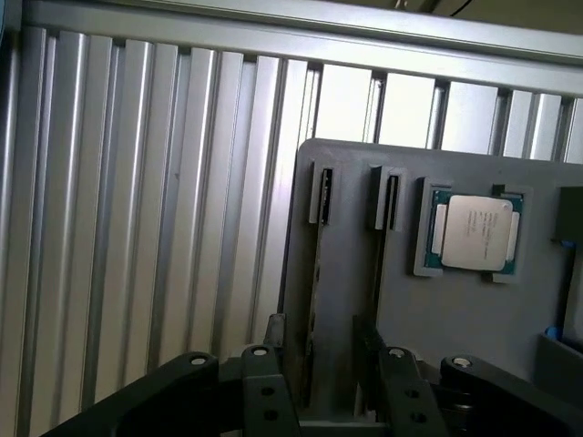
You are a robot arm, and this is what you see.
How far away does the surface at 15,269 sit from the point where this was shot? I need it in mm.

Around 225 millimetres.

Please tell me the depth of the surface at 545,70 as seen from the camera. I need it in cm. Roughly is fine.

Around 22 centimetres.

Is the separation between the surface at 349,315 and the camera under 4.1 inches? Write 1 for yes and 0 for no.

0

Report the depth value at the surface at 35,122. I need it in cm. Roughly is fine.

Around 22 centimetres.

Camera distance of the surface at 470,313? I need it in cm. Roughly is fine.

Around 22 centimetres.

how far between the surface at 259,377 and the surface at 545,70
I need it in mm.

Around 251 millimetres.

